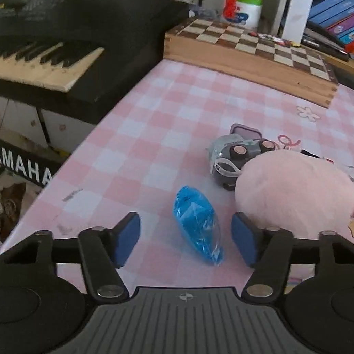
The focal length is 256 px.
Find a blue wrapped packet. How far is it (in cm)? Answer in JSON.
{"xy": [198, 224], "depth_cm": 16.3}
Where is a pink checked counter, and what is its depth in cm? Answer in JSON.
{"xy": [139, 141], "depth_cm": 26.0}
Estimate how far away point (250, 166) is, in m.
0.173
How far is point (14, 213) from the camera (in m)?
0.788
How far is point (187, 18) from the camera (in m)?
0.449
